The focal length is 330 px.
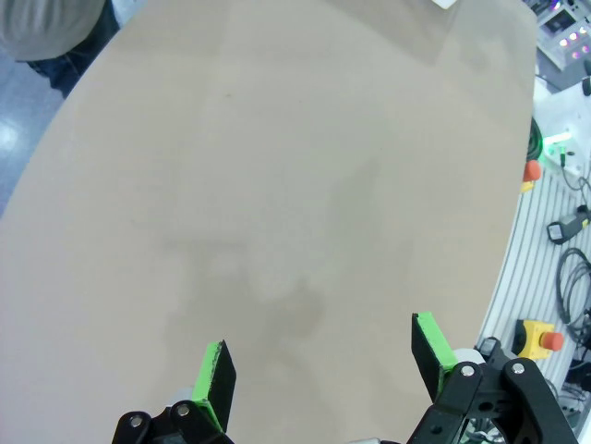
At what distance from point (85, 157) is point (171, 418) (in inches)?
12.93

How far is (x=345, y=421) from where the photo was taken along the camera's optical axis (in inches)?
13.44

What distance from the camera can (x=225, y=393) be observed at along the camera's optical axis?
0.115 meters

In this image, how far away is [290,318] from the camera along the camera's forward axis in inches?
13.46

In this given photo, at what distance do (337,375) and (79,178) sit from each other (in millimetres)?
357

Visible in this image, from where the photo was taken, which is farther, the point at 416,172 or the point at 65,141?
the point at 416,172

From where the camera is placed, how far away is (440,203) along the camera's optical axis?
396 millimetres

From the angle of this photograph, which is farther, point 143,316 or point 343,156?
point 343,156

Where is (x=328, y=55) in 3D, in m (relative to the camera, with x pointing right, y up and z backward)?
(0.039, 0.217, -0.386)

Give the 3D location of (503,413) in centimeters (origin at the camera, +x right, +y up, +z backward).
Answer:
(6.2, -5.6, -7.7)

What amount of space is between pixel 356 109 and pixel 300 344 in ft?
0.912

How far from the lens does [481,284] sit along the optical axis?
0.398m

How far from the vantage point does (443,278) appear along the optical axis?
386mm

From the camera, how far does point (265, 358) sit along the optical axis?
1.089 ft

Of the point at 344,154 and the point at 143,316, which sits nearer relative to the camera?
the point at 143,316

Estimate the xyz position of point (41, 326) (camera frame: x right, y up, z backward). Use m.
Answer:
(-0.283, -0.108, -0.282)

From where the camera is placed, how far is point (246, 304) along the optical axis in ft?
1.096

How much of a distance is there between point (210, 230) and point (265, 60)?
212mm

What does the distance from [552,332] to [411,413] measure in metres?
0.374

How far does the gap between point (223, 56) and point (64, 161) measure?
221 millimetres

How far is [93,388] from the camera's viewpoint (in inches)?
11.31
